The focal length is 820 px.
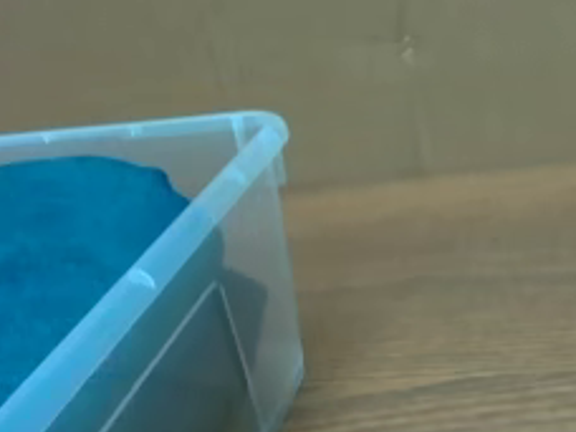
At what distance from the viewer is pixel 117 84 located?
68.6cm

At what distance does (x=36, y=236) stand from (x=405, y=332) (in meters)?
0.204

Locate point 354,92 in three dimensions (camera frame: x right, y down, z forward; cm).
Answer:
(5.3, -9.6, 63.4)

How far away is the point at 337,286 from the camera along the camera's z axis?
1.709 feet

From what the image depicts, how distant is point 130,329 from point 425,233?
1.039 ft

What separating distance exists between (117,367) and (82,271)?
0.231 feet

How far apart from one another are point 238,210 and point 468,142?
32.1 centimetres

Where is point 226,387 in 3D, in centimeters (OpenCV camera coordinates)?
(-2.4, 7.2, 35.6)

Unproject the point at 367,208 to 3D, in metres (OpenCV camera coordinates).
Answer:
(0.061, -0.006, 0.615)

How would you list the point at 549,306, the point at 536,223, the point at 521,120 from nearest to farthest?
the point at 549,306
the point at 536,223
the point at 521,120

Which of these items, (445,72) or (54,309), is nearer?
(54,309)

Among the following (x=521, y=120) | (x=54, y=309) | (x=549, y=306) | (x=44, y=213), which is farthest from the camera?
(x=521, y=120)

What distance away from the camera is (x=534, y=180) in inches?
23.13

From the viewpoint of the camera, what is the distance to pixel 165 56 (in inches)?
26.12

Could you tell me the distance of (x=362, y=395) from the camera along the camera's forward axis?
416 mm

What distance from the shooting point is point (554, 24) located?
570 mm

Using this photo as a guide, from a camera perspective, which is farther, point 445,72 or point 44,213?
point 445,72

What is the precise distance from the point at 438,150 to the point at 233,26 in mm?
182

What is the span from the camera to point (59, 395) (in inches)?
9.59

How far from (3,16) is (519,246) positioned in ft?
1.441

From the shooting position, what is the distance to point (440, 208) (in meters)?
0.586

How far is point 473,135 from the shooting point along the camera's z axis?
0.623 meters

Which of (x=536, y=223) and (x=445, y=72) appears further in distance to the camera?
(x=445, y=72)
